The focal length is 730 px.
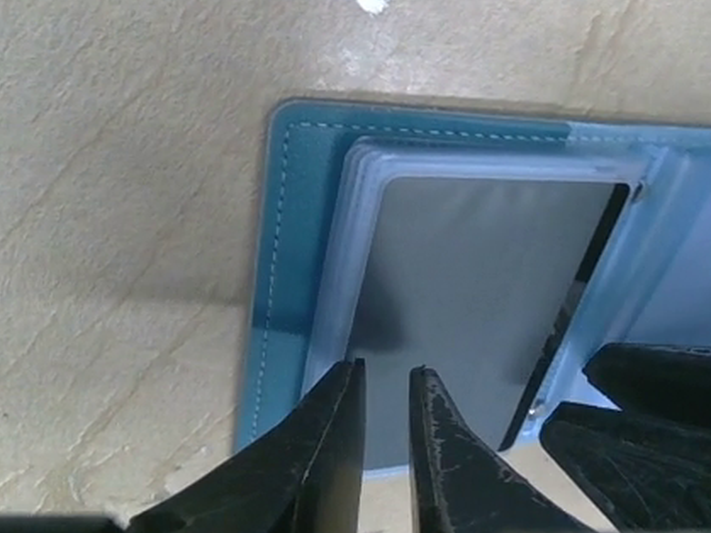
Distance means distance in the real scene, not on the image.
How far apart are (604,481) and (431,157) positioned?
0.270 ft

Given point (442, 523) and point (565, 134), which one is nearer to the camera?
point (442, 523)

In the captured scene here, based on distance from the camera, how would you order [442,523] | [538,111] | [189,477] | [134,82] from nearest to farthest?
[442,523] < [134,82] < [538,111] < [189,477]

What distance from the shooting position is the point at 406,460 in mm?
191

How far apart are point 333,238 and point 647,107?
0.233ft

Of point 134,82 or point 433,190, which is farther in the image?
point 433,190

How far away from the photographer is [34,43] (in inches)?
4.44

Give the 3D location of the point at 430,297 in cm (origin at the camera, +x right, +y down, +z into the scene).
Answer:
(1.6, 0.7, 15.7)

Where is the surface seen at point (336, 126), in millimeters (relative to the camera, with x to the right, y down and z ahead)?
(-3, -25, 131)

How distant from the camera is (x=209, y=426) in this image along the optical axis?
0.176m

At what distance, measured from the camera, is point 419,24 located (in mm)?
124

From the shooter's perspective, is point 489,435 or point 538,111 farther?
point 489,435

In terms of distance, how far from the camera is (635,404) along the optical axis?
0.585 feet

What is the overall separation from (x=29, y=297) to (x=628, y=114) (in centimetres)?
12.3

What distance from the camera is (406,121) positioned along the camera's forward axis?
0.438ft

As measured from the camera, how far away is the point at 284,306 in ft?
0.505

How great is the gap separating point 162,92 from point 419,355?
0.080 m

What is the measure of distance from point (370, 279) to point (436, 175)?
1.02 inches

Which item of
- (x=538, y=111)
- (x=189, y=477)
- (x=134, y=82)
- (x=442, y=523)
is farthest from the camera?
(x=189, y=477)

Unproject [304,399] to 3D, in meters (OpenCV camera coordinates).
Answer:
(-0.008, 0.022, 0.121)

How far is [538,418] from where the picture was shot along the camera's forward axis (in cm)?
18.9

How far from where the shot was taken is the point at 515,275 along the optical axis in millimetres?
158
